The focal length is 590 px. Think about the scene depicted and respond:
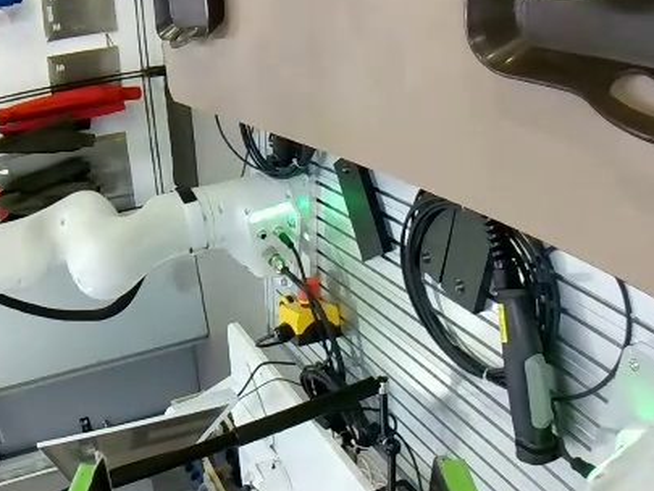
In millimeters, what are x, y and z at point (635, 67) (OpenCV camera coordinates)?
(162, -96, 270)

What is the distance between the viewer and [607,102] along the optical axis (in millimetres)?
265

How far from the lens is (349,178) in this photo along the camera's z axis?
0.809 metres

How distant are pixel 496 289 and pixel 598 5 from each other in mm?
327

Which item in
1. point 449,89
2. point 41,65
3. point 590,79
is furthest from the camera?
point 41,65

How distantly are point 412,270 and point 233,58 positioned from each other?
0.359 metres

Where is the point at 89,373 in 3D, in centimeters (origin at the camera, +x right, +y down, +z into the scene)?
(-189.4, 100.9, 433.7)

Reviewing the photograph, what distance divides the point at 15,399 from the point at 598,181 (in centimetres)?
481.3

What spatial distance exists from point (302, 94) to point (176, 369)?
4.369 meters

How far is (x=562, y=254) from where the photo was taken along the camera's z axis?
532mm

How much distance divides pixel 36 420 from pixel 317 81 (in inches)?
183.03

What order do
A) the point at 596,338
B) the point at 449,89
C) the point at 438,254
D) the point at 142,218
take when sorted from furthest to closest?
the point at 142,218, the point at 438,254, the point at 596,338, the point at 449,89

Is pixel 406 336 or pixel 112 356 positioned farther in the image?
pixel 112 356

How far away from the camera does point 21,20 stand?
11.611ft

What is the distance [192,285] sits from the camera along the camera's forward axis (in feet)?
14.707

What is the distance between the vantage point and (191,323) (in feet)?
14.981

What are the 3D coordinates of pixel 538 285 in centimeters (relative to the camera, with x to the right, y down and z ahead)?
(20.6, 3.5, 54.6)

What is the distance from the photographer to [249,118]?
743 millimetres

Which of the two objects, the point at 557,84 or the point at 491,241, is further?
the point at 491,241

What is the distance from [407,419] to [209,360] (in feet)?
13.107

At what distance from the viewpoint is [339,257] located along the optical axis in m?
0.909

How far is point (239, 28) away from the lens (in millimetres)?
703

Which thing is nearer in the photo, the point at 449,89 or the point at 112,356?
the point at 449,89
